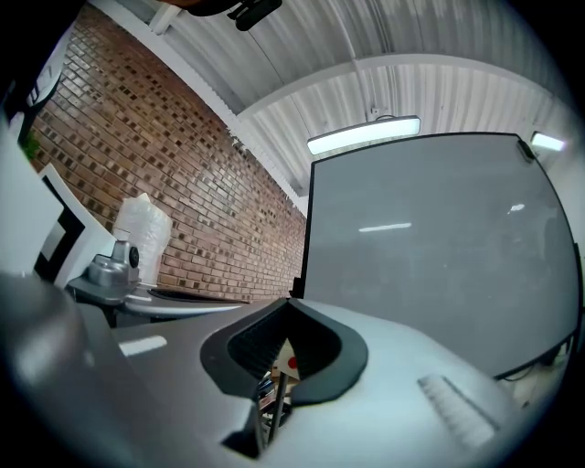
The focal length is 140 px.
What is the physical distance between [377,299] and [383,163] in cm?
49.9

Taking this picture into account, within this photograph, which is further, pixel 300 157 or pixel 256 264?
pixel 300 157

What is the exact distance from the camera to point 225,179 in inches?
44.59

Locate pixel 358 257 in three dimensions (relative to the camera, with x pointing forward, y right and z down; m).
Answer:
(0.399, 0.206, 0.077)

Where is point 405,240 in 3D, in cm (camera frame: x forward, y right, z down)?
(34.0, 33.3, 2.5)

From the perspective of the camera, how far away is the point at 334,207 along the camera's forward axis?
1.676 ft

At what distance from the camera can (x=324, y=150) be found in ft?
4.399

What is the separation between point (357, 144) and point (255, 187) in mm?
1457

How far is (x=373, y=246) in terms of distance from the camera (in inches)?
15.21

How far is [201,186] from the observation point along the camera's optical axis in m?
0.934

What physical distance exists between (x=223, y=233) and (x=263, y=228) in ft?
1.760

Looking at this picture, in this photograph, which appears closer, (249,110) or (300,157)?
(249,110)

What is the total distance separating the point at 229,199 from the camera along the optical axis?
1.178 m

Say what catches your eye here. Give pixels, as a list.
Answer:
- red-dotted box [289, 361]

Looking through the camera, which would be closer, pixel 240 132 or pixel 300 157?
pixel 240 132

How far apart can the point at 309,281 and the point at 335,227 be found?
0.209 metres

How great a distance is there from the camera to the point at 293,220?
2.241 m

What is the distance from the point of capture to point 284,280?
1.890 m
